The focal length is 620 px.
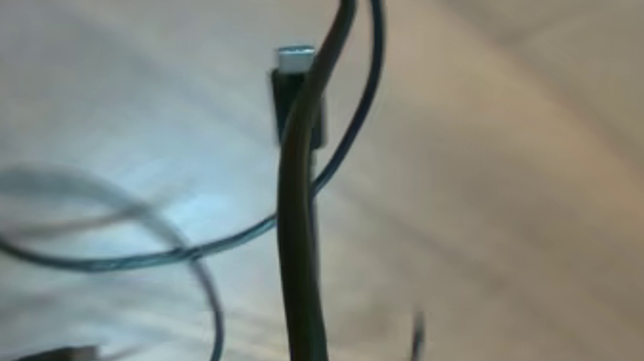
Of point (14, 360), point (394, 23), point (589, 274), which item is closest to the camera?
point (14, 360)

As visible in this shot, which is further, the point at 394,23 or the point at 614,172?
the point at 614,172

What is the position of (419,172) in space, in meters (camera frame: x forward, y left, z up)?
(0.432, -0.068, 0.005)

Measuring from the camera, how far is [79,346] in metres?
0.330

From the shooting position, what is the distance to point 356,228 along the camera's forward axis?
0.409 metres

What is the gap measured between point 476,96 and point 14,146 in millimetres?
308

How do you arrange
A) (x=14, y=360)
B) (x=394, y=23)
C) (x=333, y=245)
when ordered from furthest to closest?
(x=394, y=23), (x=333, y=245), (x=14, y=360)

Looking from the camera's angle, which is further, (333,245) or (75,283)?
(333,245)

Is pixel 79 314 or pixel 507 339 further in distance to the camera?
pixel 507 339

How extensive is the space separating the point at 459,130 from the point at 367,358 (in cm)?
17.3

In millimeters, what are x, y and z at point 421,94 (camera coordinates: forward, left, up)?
(436, -69, 60)

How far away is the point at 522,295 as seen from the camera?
0.471 meters

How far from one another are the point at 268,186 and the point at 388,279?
0.350 feet

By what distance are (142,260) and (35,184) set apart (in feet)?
0.226

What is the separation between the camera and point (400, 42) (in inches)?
16.91

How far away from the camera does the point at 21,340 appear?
318 mm

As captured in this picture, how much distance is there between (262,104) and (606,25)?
232 mm

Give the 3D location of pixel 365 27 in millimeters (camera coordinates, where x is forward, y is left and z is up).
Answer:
(417, -29, 102)

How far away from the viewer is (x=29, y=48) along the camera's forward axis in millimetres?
326

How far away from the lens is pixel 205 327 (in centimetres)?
36.1

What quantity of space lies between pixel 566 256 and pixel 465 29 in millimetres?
198

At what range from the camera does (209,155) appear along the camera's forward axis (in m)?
0.367

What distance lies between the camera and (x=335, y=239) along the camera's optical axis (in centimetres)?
40.1
